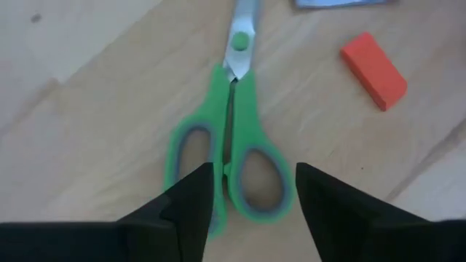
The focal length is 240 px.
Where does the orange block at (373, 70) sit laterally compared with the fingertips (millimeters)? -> About 76 mm right.
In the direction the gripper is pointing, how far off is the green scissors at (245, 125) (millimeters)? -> Something like 31 mm.
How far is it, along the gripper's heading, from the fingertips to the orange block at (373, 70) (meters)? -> 0.054 m in the pointing direction.
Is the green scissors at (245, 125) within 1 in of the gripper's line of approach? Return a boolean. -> True
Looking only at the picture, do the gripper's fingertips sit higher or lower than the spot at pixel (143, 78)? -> In the picture, the gripper's fingertips appear lower than the spot at pixel (143, 78).
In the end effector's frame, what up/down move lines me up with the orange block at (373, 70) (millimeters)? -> It's 42 mm up.
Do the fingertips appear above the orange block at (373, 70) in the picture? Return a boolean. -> False.
